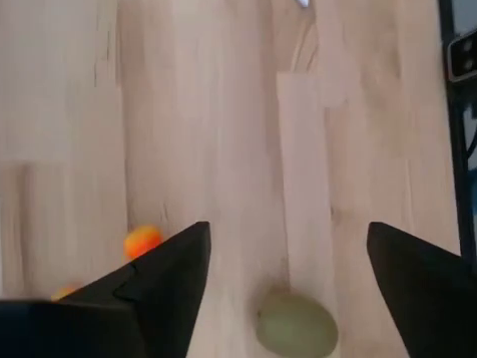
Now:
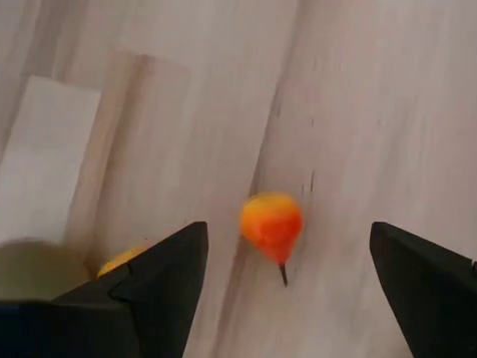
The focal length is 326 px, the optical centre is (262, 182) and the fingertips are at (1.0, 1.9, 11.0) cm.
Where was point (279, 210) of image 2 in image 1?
[146, 237]
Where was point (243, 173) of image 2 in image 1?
[119, 218]
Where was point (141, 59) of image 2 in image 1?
[23, 166]
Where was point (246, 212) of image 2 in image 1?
[126, 245]
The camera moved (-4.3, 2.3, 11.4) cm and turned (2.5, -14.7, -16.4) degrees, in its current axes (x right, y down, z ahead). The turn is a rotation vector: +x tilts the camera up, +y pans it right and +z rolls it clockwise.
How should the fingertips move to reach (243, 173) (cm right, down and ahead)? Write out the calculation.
In image 1: (119, 218)
Lens distortion: small
Without the rotation = (119, 218) rotated by (-2.5, 14.7, 16.4) degrees = (203, 202)
Shift in x = 203 - 243 = -40 px
Pixels from centre = 203 - 262 = -59 px
Depth = (focal length × move right - pixels from centre × move ahead) / shift = (326 × (-4.3) - (-59) × 11.4) / (-40) = (-1401.8 - (-672.6)) / (-40) = -729.2 / (-40) = 18.2 cm
Right of the camera = (x - centre x) × depth / focal length = (243 - 262) × 18.2 / 326 = -1.1 cm
Down from the camera = (y - centre y) × depth / focal length = (173 - 182) × 18.2 / 326 = -0.5 cm
Offset = (right, down, depth) - fingertips = (-1.1, -0.5, 18.2) - (1.0, 1.9, 11.0) = (-2.1, -2.4, 7.2) cm
Between the fingers? no
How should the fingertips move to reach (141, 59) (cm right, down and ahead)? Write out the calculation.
In image 1: (23, 166)
Lens distortion: small
Without the rotation = (23, 166) rotated by (-2.5, 14.7, 16.4) degrees = (143, 134)
Shift in y = 134 - 59 = 75 px
Pixels from centre = 134 - 182 = -48 px
Depth = (focal length × move down - pixels from centre × move ahead) / shift = (326 × 2.3 - (-48) × 11.4) / 75 = (749.8 - (-547.2)) / 75 = 1297 / 75 = 17.3 cm
Right of the camera = (x - centre x) × depth / focal length = (141 - 262) × 17.3 / 326 = -6.4 cm
Down from the camera = (y - centre y) × depth / focal length = (59 - 182) × 17.3 / 326 = -6.5 cm
Offset = (right, down, depth) - fingertips = (-6.4, -6.5, 17.3) - (1.0, 1.9, 11.0) = (-7.4, -8.4, 6.3) cm
Between the fingers? no
